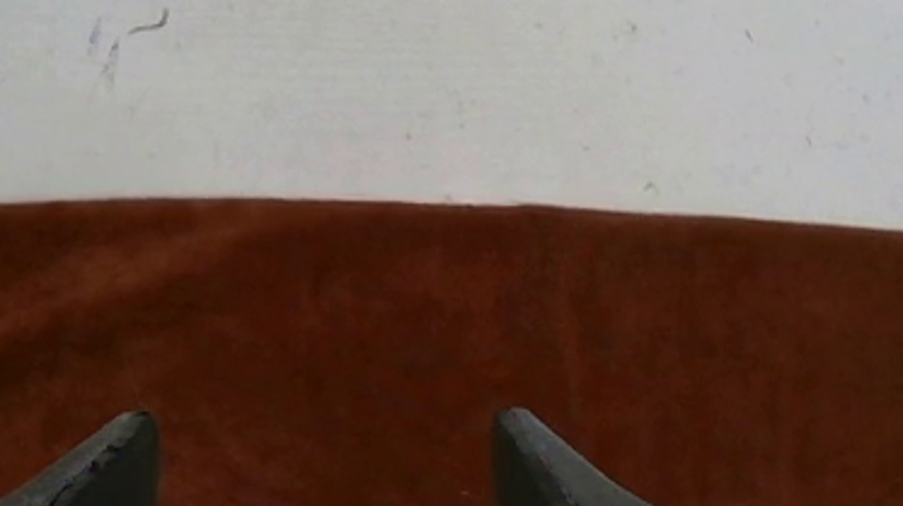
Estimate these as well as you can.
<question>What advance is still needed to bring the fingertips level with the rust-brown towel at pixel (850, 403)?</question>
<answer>5.5 inches</answer>
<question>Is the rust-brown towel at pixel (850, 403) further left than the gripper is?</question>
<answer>No</answer>
